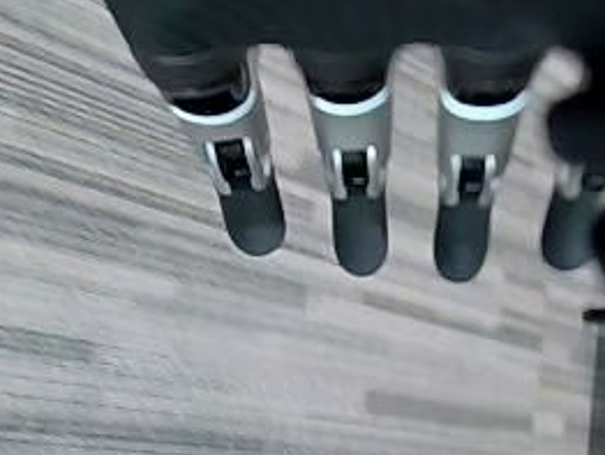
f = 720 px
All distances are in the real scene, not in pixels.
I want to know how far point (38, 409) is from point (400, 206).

0.447 m

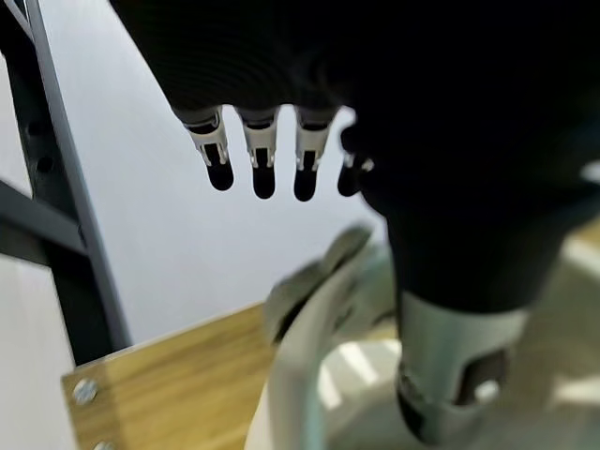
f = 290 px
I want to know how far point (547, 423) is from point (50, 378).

0.297 m

